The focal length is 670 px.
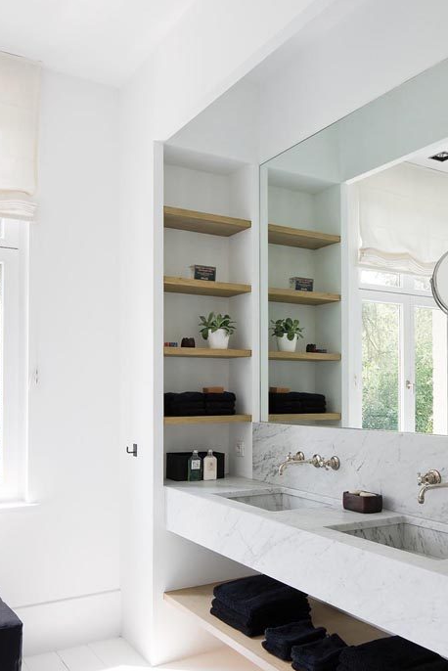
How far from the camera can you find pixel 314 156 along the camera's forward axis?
2.86 meters

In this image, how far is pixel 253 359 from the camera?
3171 millimetres

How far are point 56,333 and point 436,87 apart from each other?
1.98 metres

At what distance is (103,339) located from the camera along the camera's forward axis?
10.9 ft

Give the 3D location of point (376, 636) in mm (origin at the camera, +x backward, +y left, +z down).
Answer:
(-2443, -565, 1117)

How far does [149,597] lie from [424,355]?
164 cm

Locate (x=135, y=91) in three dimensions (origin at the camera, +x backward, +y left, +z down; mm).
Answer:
(-3217, 421, -1165)

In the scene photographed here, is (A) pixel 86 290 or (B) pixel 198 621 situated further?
(A) pixel 86 290

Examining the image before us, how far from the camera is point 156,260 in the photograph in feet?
9.75

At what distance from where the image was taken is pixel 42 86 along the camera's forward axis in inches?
126

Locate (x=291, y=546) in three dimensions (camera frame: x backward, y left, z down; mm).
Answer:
(-2105, -213, 670)

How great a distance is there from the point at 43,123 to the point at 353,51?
1.49 m

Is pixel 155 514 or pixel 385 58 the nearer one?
pixel 385 58

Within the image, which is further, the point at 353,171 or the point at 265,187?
the point at 265,187

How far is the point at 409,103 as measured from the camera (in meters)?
2.36

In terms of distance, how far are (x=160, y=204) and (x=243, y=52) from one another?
0.89 meters

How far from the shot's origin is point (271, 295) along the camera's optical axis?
10.2ft

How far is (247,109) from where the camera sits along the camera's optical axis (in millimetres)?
3249

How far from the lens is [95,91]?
335 cm

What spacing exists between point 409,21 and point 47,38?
5.09 ft

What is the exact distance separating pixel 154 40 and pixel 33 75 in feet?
2.04
